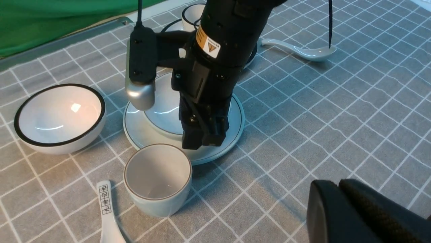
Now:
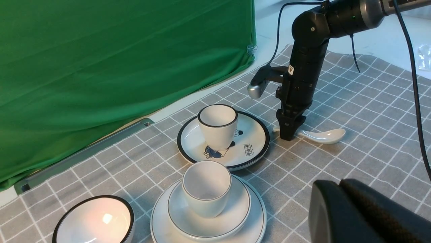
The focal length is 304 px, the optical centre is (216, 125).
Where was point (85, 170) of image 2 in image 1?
[54, 62]
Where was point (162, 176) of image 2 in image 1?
hidden
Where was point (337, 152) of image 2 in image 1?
[324, 70]
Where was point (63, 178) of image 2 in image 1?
[29, 68]
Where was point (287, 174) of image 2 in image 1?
[270, 87]
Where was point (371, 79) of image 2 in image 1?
[370, 4]
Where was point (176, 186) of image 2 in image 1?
hidden
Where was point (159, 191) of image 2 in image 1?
hidden
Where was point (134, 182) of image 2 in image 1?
[108, 79]
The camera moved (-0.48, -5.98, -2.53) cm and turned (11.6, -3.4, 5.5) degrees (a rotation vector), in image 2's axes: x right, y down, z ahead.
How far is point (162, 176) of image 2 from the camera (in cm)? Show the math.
Match in image 1: hidden, so can't triangulate
Depth by eye: about 57.1 cm
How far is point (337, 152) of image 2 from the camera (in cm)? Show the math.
Match in image 1: (324, 70)
Lens distortion: small
Without the rotation = (324, 70) rotated by (-11.6, 3.4, -5.5) degrees = (340, 121)
Parallax in y = 121 - 152 = -31 px
Pixels from centre = 121 - 125 = -4 px
Depth = (focal length * move down - pixels from centre * move ahead) / parallax = (304 * (-5.98) - (-4) * (-2.53)) / (-31) = (-1817.92 - 10.12) / (-31) = -1828.04 / (-31) = 59.0 cm
